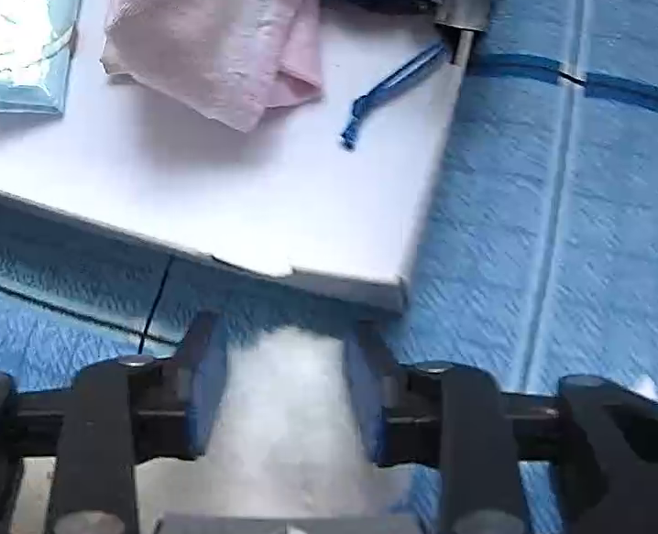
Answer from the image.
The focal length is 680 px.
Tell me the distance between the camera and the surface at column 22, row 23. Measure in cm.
approximately 22.0 cm
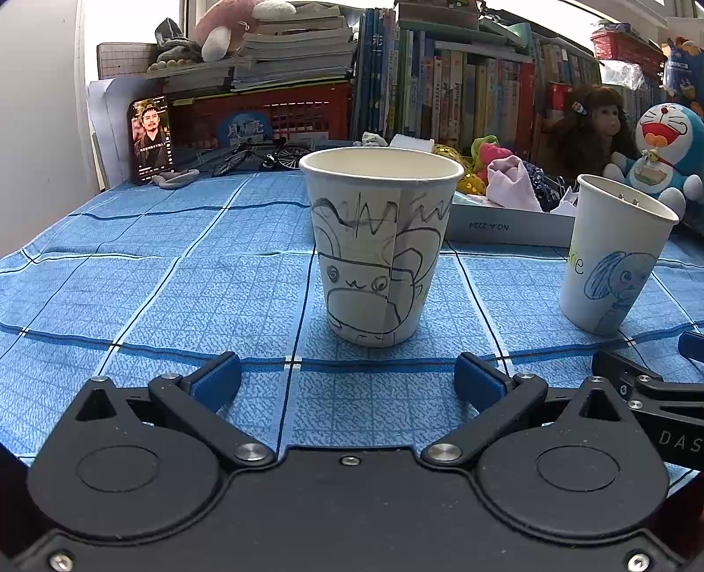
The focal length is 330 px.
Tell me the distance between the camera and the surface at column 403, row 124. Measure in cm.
approximately 56.7 cm
